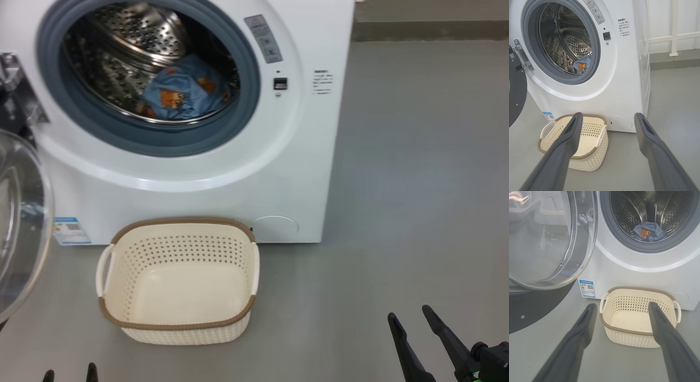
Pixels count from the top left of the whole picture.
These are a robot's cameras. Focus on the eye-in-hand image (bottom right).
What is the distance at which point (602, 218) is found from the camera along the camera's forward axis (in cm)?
42.9

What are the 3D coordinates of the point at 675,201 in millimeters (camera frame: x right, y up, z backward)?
(321, 390, -528)

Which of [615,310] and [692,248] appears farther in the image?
[615,310]

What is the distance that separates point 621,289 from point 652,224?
0.998ft

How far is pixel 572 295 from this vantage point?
710mm

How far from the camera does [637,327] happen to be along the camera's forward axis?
20.85 inches

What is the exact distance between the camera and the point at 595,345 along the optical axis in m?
0.497

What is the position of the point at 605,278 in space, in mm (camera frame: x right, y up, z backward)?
(5, 37, -572)

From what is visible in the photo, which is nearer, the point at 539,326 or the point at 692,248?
the point at 692,248

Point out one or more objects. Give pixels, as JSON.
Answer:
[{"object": "open door", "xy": [523, 244]}]

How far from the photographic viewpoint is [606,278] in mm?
572

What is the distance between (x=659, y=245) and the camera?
0.425m

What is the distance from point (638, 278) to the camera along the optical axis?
1.722ft

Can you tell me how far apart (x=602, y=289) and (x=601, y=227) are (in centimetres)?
27.7

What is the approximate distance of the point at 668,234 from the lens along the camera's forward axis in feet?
1.489

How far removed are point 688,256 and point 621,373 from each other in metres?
0.451

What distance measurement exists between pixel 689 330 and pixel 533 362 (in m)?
0.588
